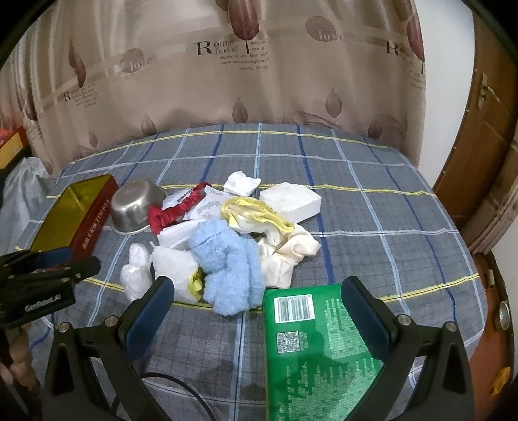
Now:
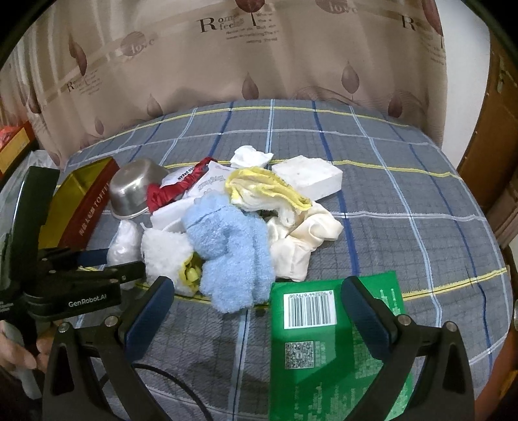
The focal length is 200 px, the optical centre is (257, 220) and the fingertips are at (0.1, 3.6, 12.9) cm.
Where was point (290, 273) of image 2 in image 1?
[277, 283]
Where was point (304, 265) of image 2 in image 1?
[288, 276]
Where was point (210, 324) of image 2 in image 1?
[211, 327]
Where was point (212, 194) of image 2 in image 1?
[214, 219]
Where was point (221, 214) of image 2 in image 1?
[222, 237]
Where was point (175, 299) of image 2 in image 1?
[180, 306]
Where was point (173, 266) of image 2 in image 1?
[182, 279]
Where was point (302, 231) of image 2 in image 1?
[286, 249]
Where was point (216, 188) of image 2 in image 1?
[213, 212]
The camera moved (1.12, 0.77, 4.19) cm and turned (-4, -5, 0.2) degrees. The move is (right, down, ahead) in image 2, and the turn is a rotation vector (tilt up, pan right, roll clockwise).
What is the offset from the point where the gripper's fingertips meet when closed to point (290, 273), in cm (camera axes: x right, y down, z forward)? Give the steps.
In image 1: (277, 283)
Lens distortion: small
Without the rotation = (277, 283) rotated by (4, 5, -0.2) degrees = (294, 269)
Parallax in x = 294 - 290 = 4 px, too small to triangulate
Depth ~ 17.0 cm
Right of the camera ~ 2.9 cm
Down from the camera ~ 4.7 cm
From the fingertips = (right, down, depth) - fingertips = (2.9, 4.7, 17.0) - (0.1, 3.6, 12.9) = (2.8, 1.1, 4.1) cm
Would the fingertips close on that exact spot? no
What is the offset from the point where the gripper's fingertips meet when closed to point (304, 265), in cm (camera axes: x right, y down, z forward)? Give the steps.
In image 1: (288, 276)
Lens distortion: small
Without the rotation = (288, 276) rotated by (4, 5, -0.2) degrees = (306, 262)
Parallax in y = 262 - 265 = -3 px, too small to triangulate
Depth ~ 17.1 cm
Right of the camera ~ 4.1 cm
Down from the camera ~ 4.0 cm
From the fingertips = (right, down, depth) - fingertips = (4.1, 4.0, 17.1) - (0.1, 3.6, 12.9) = (4.0, 0.4, 4.2) cm
Would the fingertips close on that exact spot? no
